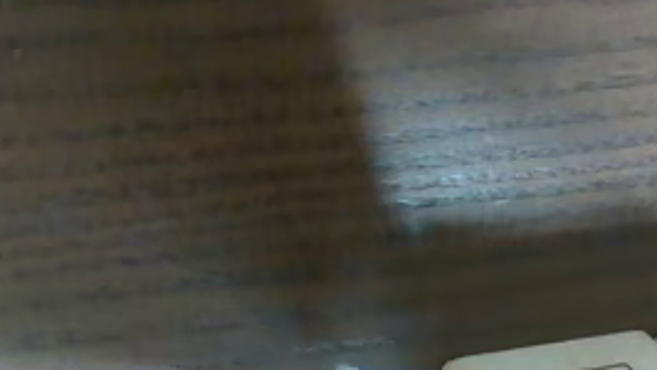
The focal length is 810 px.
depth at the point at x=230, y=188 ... 0.093 m
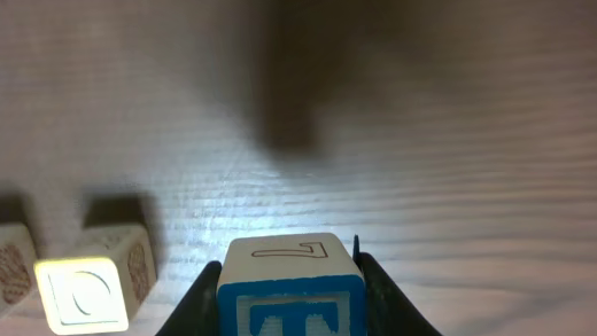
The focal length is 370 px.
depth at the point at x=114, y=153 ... 0.150 m
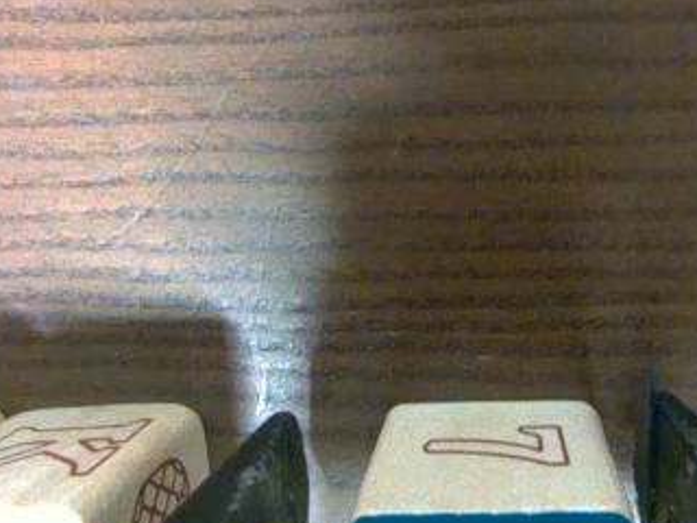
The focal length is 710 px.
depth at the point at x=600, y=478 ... 0.076 m
